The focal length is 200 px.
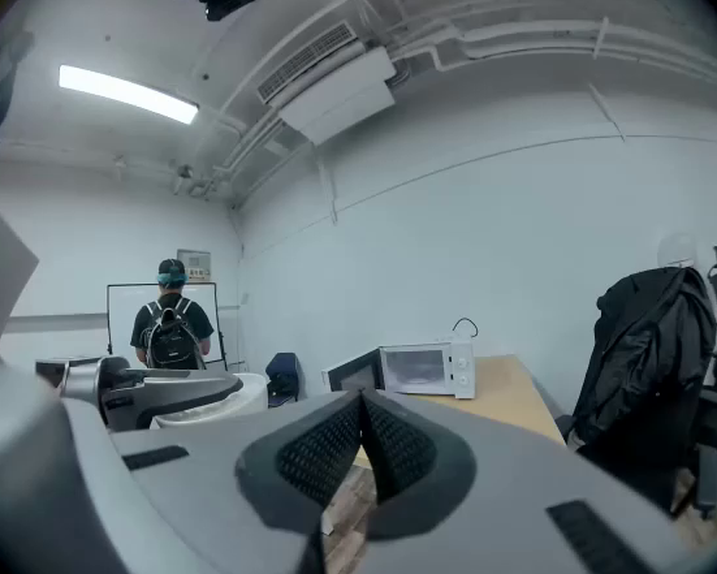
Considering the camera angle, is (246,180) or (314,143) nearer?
(314,143)

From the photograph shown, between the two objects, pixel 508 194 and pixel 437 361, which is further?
pixel 508 194

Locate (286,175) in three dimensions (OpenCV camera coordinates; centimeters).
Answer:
(-85.7, -132.9, 208.4)

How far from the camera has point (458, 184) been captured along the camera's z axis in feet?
3.909

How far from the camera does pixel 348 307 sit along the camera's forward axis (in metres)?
1.587

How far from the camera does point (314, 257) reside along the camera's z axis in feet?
5.879

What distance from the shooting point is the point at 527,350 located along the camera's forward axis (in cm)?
94.1

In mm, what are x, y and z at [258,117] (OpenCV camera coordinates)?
(-995, -1656, 1456)

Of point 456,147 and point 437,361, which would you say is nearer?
point 437,361

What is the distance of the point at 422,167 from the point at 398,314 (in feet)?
3.724

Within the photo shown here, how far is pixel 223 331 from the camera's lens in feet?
6.886

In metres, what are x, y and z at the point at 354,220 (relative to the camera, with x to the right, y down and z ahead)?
(-0.035, -0.557, 1.594)

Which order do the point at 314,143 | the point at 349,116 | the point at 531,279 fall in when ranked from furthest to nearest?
the point at 314,143 > the point at 349,116 > the point at 531,279

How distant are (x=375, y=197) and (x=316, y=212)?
0.615 meters

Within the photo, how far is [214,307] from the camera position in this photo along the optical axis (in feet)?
5.885

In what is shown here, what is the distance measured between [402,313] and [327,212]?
112.9 cm

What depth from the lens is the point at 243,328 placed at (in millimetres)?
2317

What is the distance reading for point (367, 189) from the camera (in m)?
1.549

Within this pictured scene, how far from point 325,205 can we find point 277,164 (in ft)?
3.069

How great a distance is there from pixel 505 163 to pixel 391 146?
0.926 meters

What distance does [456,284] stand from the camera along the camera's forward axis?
1192 mm

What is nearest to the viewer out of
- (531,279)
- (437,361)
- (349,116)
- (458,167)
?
(437,361)

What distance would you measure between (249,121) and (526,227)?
2.511 m
